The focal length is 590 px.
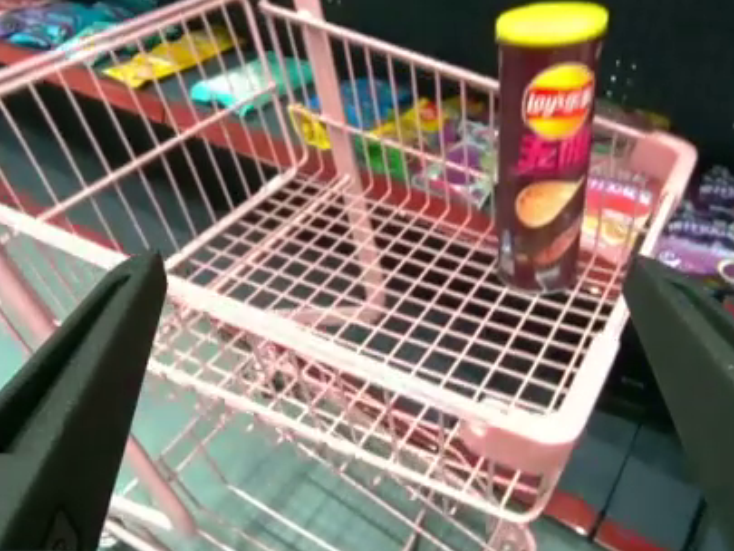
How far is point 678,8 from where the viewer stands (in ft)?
2.498

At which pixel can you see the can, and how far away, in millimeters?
[551, 147], 416 millimeters

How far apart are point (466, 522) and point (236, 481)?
0.393m

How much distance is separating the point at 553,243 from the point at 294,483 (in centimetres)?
71.0

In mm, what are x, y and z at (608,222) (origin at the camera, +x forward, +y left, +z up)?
(689, -278, 61)

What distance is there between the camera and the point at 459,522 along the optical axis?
926 millimetres

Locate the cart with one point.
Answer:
[319,234]

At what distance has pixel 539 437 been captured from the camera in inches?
10.01

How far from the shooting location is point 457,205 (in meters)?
0.757

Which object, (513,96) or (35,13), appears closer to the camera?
(513,96)

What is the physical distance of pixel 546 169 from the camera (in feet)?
1.399

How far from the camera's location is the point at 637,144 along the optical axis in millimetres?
449

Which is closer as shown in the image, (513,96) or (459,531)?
(513,96)

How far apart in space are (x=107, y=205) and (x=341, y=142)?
968 millimetres

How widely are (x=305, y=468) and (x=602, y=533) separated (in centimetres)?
48.3

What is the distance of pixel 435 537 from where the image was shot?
0.918 meters

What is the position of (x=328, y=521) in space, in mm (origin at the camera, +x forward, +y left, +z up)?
(950, 62, -403)

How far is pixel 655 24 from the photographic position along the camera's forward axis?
2.571ft

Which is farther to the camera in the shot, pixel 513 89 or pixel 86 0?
pixel 86 0
